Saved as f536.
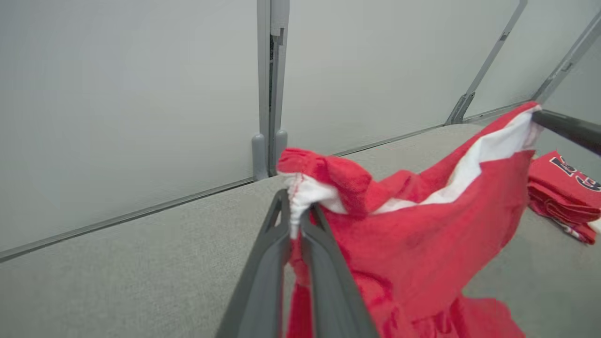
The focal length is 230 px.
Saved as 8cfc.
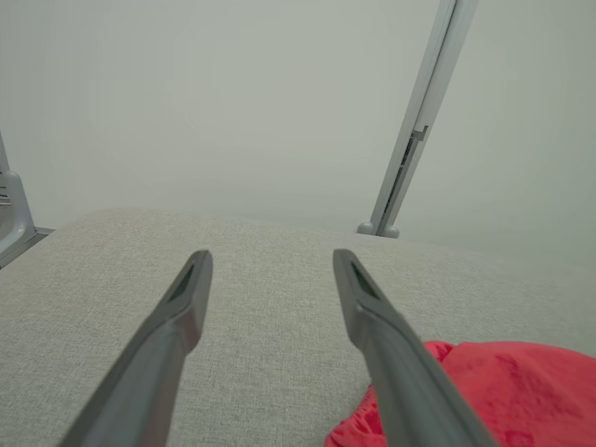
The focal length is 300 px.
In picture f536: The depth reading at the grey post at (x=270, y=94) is 61.0 cm.
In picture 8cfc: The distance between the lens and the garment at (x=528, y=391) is 17.6 cm.
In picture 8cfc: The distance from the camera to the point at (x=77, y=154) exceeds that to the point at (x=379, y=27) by 10.5 cm.
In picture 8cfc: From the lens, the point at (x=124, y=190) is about 79.7 cm away.
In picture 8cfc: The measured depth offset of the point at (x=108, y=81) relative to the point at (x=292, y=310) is 37.9 cm.
